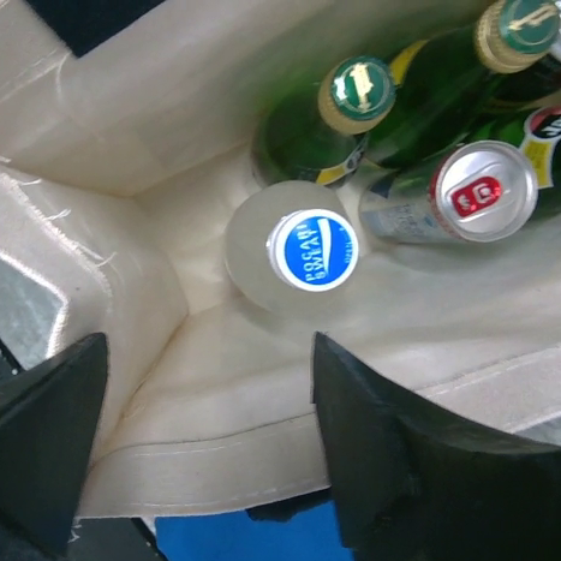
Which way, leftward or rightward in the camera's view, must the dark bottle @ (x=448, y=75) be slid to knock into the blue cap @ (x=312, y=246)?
Leftward

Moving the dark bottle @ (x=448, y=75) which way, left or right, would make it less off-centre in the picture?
Left

